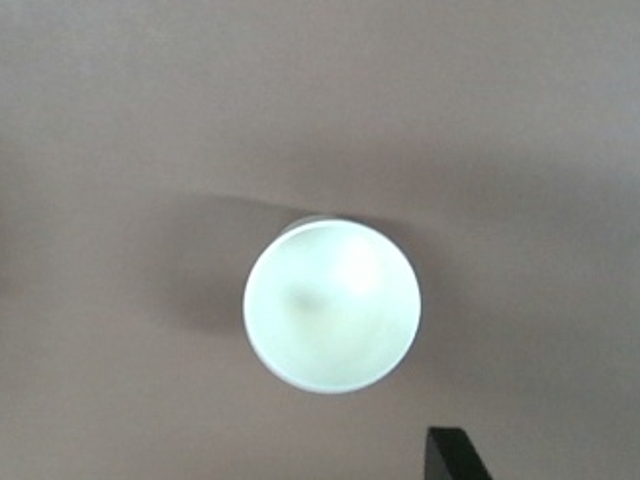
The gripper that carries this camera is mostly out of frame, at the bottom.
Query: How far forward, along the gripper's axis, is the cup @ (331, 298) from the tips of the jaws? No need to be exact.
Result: 0.18 m from the fingertips.
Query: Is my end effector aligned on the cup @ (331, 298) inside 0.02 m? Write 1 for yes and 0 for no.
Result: 0
